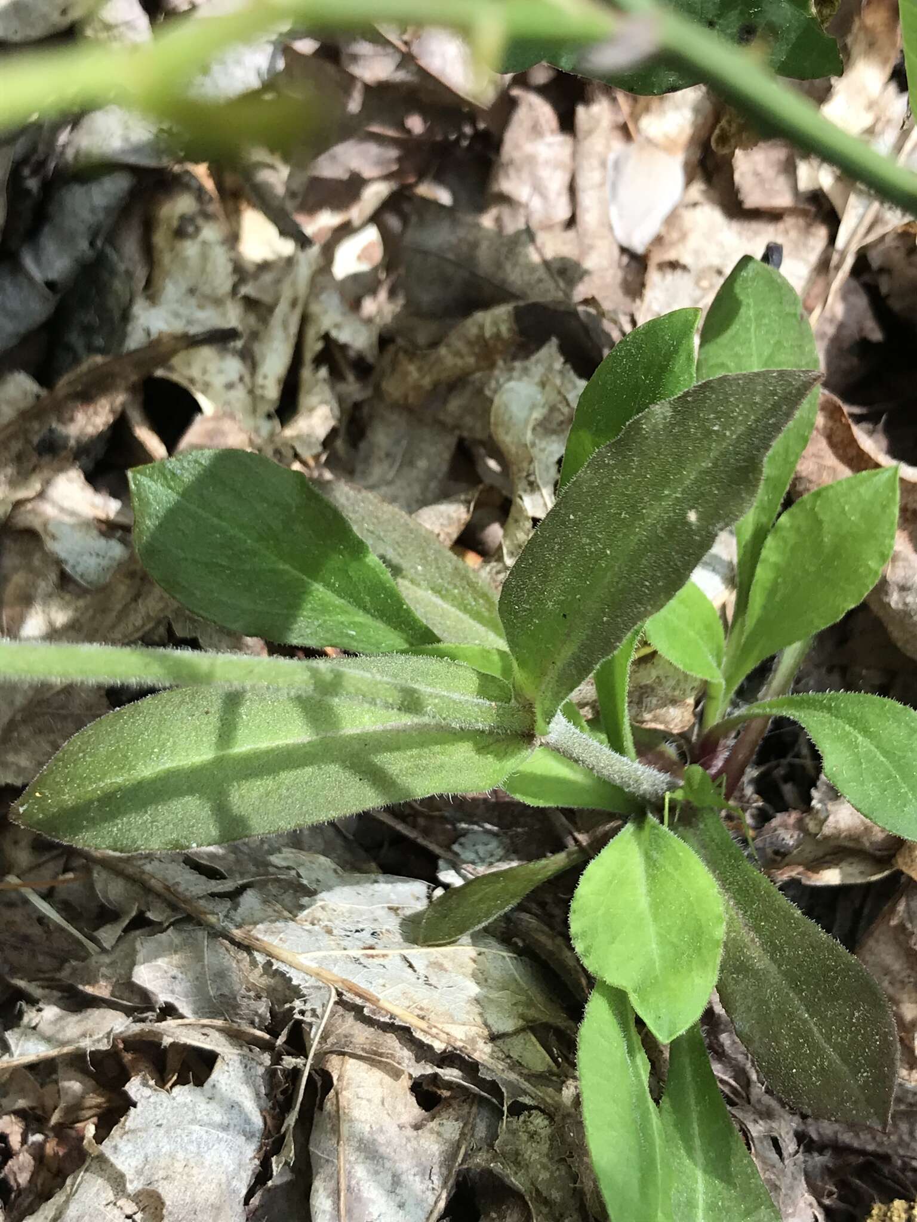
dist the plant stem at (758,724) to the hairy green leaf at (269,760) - 3 in
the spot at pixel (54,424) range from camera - 9 in
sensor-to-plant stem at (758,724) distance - 8 in
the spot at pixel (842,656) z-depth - 9 in
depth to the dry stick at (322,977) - 7 in
